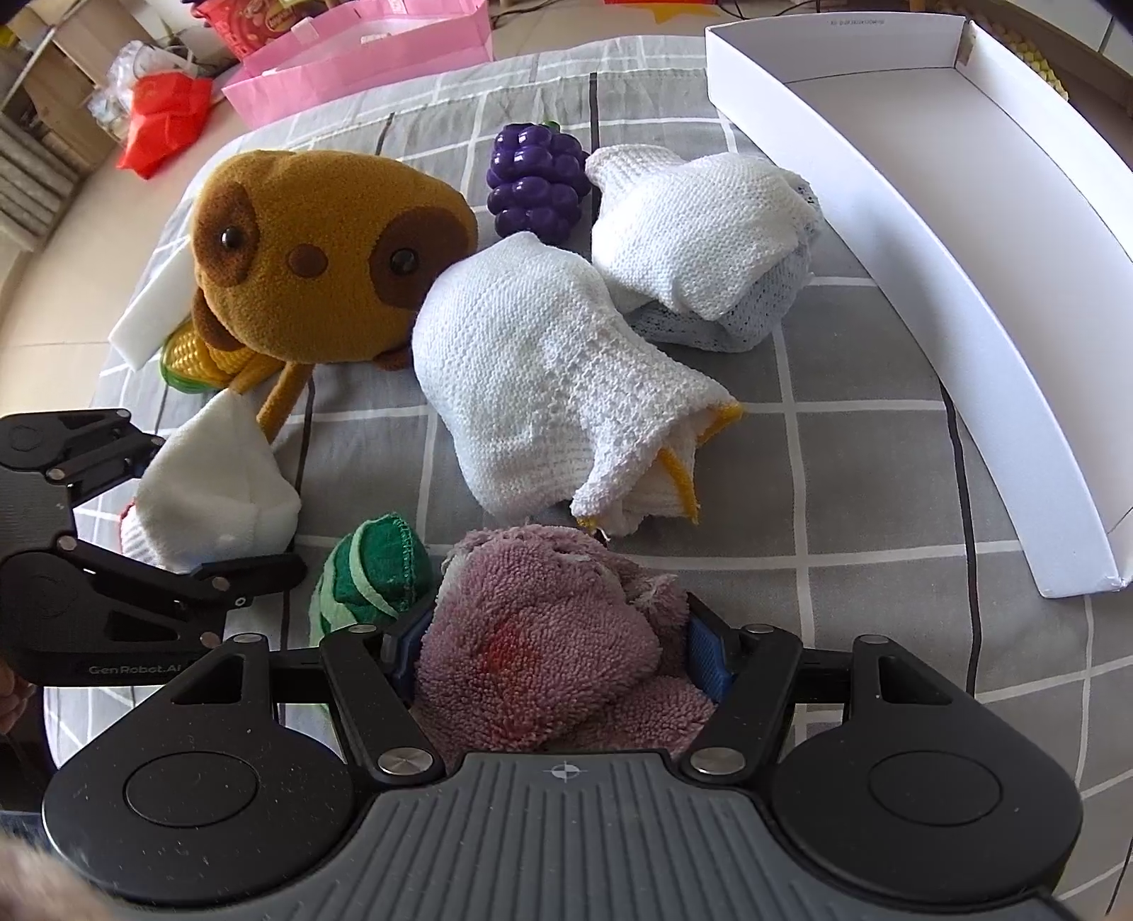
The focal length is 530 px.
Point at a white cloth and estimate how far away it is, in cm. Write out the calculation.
Pixel: (556, 404)
Edges: (475, 497), (629, 329)
Apparent span = √((629 − 475)² + (497 − 329)²) = 228 px
Real span ≈ 6.6 cm
Depth = focal length × real span / apparent span = 530 × 6.6 / 228 = 15.3 cm
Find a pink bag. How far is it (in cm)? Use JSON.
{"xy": [442, 40], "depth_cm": 28.3}
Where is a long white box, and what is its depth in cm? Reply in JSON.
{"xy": [974, 193], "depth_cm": 18.1}
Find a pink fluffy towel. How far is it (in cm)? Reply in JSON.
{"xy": [552, 644], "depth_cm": 9.8}
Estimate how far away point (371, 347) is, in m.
0.19
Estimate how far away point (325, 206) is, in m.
0.15
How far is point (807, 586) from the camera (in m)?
0.16
